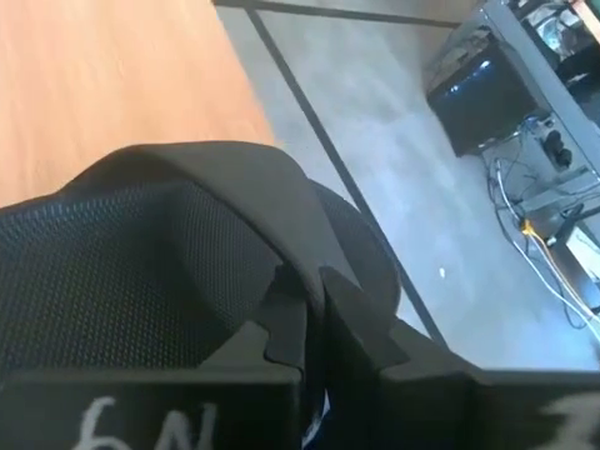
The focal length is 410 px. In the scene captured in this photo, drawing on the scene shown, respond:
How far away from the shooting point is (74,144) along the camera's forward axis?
15.1 centimetres

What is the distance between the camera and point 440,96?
104.63 inches

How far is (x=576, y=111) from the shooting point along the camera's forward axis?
2.40 m

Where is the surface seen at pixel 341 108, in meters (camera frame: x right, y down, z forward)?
(0.210, -0.602, 2.118)

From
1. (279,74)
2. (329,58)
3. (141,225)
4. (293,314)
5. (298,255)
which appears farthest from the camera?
(329,58)

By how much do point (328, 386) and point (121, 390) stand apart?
0.184 ft

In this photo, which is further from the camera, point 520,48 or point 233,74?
point 520,48

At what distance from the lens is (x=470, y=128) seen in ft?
8.38

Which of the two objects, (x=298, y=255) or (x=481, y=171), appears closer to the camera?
(x=298, y=255)

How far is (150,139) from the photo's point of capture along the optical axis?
0.565ft

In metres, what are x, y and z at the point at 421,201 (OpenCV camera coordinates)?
(0.633, -0.122, 2.201)

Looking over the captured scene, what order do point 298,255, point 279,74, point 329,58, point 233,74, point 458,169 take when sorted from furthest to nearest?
point 458,169 > point 329,58 > point 279,74 > point 233,74 > point 298,255

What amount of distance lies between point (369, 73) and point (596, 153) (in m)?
1.35

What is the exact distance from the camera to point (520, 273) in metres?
2.50

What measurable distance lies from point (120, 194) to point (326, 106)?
199.4 centimetres

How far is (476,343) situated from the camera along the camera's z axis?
2.01 metres

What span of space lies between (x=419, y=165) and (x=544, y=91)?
85.2 centimetres

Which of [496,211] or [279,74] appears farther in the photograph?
[496,211]

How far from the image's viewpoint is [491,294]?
224.8cm

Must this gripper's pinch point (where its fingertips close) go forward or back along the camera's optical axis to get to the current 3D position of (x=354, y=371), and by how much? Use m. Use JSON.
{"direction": "back", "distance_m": 0.043}

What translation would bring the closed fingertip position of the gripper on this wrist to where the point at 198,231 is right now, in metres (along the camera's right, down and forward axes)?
(-0.037, -0.015, 0.033)

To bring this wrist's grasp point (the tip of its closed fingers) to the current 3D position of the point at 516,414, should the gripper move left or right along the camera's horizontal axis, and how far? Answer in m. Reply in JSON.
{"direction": "right", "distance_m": 0.018}

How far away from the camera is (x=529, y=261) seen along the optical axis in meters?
2.63

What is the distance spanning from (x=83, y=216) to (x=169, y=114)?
0.07m

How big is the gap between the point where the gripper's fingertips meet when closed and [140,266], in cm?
6.1

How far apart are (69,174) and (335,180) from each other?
5.685 feet

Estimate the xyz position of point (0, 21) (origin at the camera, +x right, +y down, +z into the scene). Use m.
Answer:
(-0.122, -0.083, 0.153)
